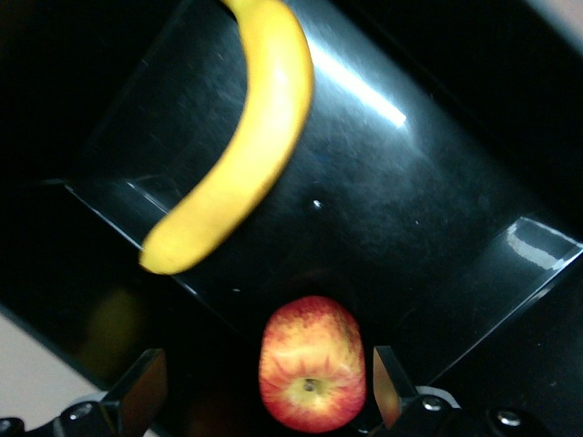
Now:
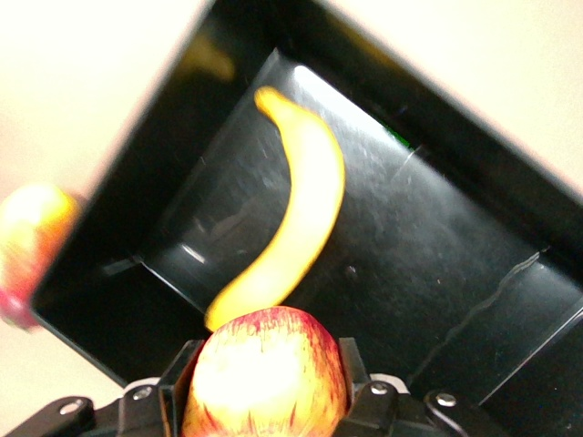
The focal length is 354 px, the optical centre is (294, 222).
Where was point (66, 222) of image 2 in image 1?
out of view
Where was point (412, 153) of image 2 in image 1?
[397, 65]
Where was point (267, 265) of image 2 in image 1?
[213, 186]
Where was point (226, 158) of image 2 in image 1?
[173, 61]
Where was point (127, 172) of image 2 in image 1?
[24, 41]
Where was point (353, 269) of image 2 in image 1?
[319, 204]
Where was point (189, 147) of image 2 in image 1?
[122, 35]
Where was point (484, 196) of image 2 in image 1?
[476, 120]
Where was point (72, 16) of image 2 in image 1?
out of view
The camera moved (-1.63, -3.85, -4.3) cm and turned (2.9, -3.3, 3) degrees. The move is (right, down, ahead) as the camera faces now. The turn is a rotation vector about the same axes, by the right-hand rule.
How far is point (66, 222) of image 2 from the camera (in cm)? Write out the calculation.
Same point in image 1: out of view, so can't triangulate
Depth by eye: about 27.9 cm
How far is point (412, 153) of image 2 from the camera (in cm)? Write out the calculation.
Same point in image 1: (397, 65)
Lens distortion: small
Without the rotation = (397, 65) rotated by (-2.9, 3.3, -3) degrees = (409, 78)
Shift in y = 78 - 153 = -75 px
Pixels from centre = 78 - 222 = -144 px
Depth = (focal length * move down - pixels from centre * move ahead) / shift = (354 * (-3.85) - (-144) * (-4.3)) / (-75) = (-1362.9 - 619.2) / (-75) = -1982.1 / (-75) = 26.4 cm
